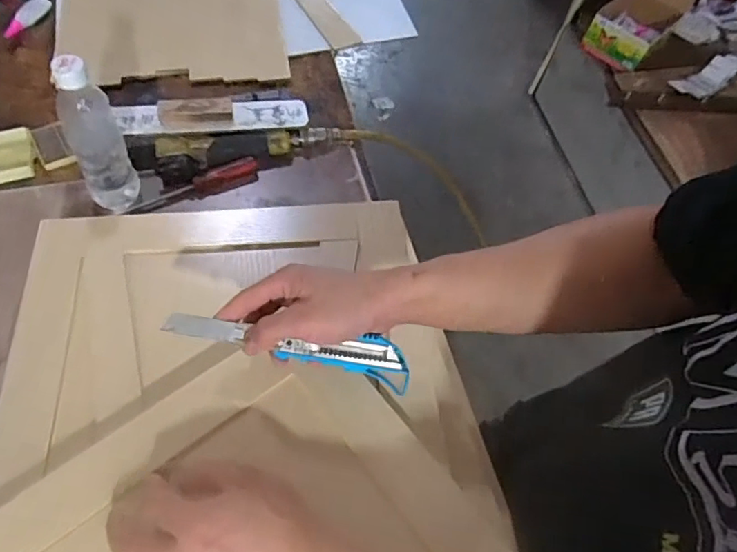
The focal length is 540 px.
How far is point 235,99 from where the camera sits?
2.446ft

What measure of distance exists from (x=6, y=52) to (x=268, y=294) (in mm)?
703

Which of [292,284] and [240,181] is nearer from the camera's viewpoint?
[292,284]

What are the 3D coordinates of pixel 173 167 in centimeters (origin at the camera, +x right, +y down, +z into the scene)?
(-25.0, -13.9, 67.3)

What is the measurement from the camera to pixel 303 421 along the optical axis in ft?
1.52

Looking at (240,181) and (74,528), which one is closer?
(74,528)

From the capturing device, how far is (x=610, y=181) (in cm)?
185.1

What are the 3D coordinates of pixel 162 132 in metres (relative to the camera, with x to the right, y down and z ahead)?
(-0.265, -0.184, 0.678)

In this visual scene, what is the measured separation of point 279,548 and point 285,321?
16.0cm

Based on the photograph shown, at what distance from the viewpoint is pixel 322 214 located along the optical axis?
0.59 metres

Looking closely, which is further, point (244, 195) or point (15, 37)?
point (15, 37)

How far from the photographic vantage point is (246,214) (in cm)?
58.1

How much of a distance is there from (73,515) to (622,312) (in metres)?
0.44

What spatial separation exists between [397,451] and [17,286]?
48.7 cm

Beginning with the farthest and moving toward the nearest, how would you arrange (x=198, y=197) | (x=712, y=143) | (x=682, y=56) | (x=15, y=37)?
(x=682, y=56) > (x=712, y=143) > (x=15, y=37) > (x=198, y=197)

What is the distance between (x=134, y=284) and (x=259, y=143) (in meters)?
0.27

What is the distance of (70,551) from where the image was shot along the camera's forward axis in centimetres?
39.5

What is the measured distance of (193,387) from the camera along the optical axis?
0.47 meters

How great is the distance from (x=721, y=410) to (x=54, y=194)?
722 mm

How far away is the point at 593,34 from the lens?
1.64 metres

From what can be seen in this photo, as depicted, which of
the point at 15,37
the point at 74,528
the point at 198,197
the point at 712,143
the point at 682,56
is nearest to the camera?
the point at 74,528

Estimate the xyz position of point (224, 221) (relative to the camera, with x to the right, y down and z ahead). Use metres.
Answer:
(-0.156, -0.059, 0.574)

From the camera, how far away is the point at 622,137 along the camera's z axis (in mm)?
1832
